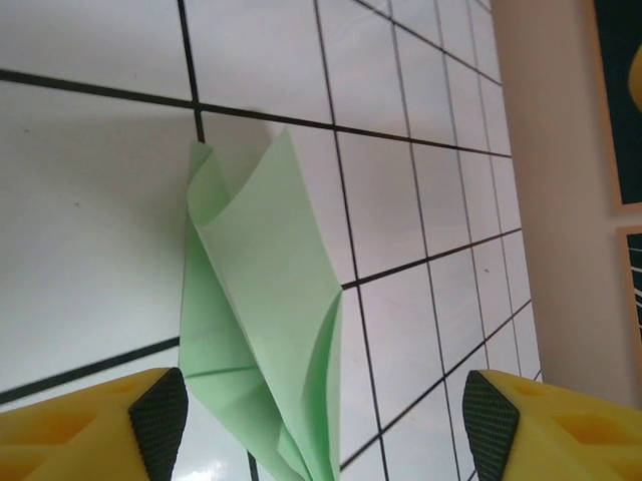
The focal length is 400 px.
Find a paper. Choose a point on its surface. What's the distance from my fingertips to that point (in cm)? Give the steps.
Where the fingertips would meet: pixel (325, 387), depth ≈ 9.4 cm
Paper: pixel (262, 320), depth ≈ 19.5 cm
Ahead = object depth - fingertip depth = 19.5 - 9.4 = 10.1 cm
Right of the fingertips ≈ -2.9 cm
Down from the fingertips ≈ 0.4 cm
Straight-line distance = √(ahead² + right² + down²) = √(10.1² + (-2.9)² + 0.4²) = 10.5 cm
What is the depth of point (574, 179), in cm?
57.2
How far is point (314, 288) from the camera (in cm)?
22.4
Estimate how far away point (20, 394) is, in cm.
12.1
